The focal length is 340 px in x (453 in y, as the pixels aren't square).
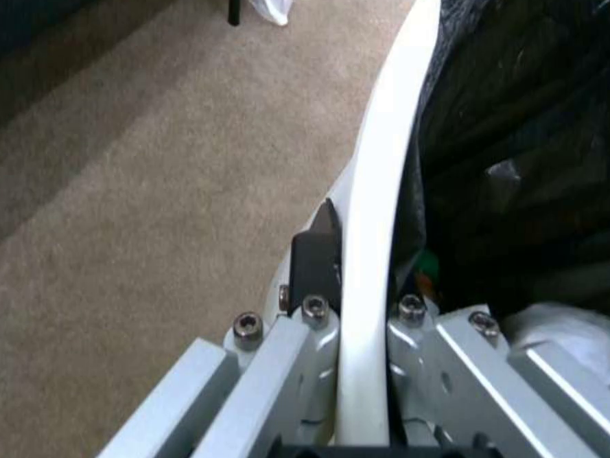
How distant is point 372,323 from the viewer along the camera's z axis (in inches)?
3.21

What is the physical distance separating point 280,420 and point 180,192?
49.7cm

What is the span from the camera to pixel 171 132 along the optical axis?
22.16 inches

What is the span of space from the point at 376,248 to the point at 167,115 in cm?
57.3

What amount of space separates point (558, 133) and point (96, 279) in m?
0.490

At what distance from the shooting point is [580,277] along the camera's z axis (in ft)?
0.666

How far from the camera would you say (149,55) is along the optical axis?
2.024ft

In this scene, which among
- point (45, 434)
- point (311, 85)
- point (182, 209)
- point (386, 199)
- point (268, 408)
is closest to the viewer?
point (268, 408)

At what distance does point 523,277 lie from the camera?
0.743ft

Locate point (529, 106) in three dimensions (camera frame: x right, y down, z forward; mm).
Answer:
(115, -47, 170)

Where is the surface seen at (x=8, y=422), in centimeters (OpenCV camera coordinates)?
(-31.0, 15.2, 35.6)

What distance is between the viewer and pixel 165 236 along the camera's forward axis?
0.486 meters

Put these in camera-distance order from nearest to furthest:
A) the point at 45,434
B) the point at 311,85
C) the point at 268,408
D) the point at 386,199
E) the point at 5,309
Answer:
the point at 268,408
the point at 386,199
the point at 45,434
the point at 5,309
the point at 311,85

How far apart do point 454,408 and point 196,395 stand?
0.053 m

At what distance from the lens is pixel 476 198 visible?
21.2 centimetres

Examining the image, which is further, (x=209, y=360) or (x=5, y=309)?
(x=5, y=309)

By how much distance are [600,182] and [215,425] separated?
8.70 inches

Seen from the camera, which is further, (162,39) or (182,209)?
(162,39)

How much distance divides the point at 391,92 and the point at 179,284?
16.98 inches

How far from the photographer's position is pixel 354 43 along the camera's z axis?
82.3 cm

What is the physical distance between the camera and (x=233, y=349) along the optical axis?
0.080 meters

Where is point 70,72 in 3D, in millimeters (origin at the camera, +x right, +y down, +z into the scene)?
(-387, -193, 554)

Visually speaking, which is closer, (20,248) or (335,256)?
(335,256)
